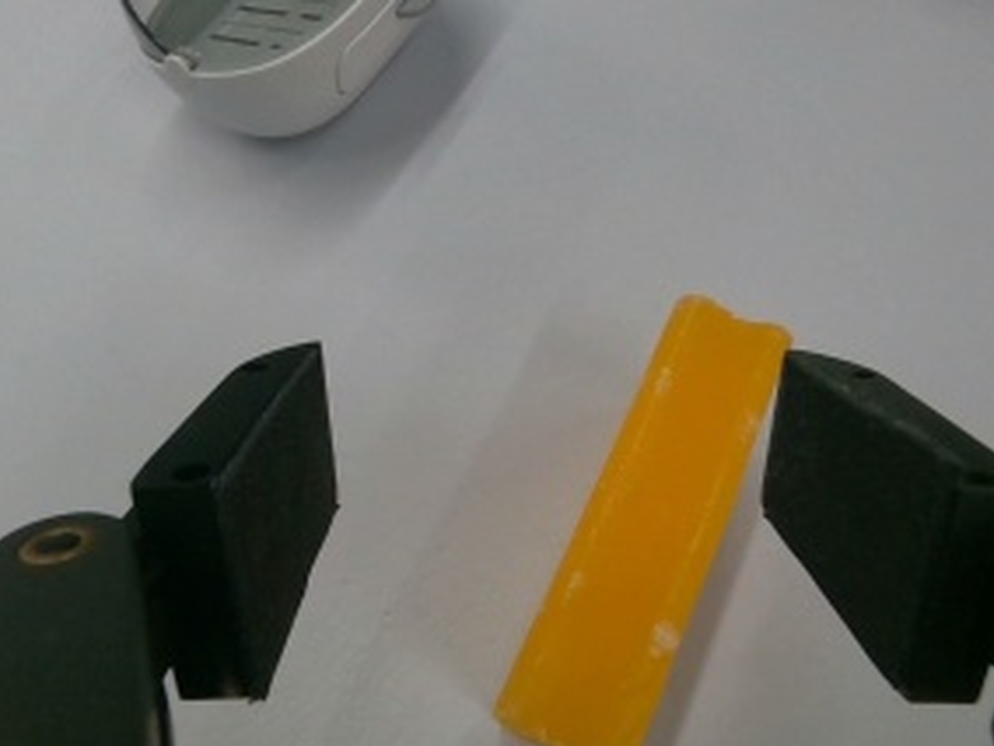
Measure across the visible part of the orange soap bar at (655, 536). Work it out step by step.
Real size ~ 2.7 cm
Endpoints: (589, 506), (710, 561)
Apparent size = sqrt((710 - 589)**2 + (561 - 506)**2) = 133 px
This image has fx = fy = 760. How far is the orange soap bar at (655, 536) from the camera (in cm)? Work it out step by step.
Distance from the camera = focal length * real size / apparent size = 760 * 2.7 / 133 = 15.4 cm
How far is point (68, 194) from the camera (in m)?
0.273
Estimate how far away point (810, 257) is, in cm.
25.7
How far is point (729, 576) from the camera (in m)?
0.214
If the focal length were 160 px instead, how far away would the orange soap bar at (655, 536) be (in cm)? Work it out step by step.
Distance from the camera = focal length * real size / apparent size = 160 * 2.7 / 133 = 3.2 cm
